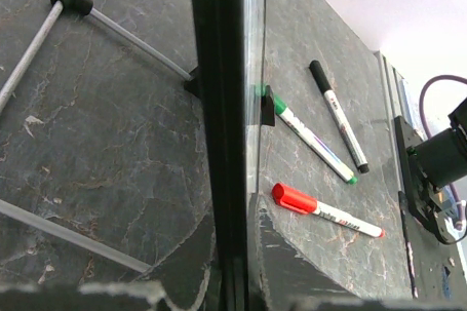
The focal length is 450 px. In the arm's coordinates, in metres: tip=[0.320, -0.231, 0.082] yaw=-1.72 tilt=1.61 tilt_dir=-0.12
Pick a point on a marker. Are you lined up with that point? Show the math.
Marker: pixel (315, 67)
Spot straight below the gripper: (117, 287)
Gap right in the picture ≈ 0.188 m
Gap up in the picture ≈ 0.319 m
Picture right, in the arm's axes = (cos(yaw), sin(yaw)) = (cos(-1.72), sin(-1.72)) = (-0.149, -0.989)
Picture up, in the arm's axes = (-sin(yaw), cos(yaw)) = (0.989, -0.149)
Move = gap right × picture right + gap up × picture up = 0.188 × (-0.149, -0.989) + 0.319 × (0.989, -0.149) = (0.287, -0.233) m
Goal = tip + move = (0.320, -0.231) + (0.287, -0.233) = (0.607, -0.464) m
Length of the move = √(0.287² + (-0.233)²) = 0.370 m
Lined up (within 0.02 m)? 0.370 ≥ 0.02, so no
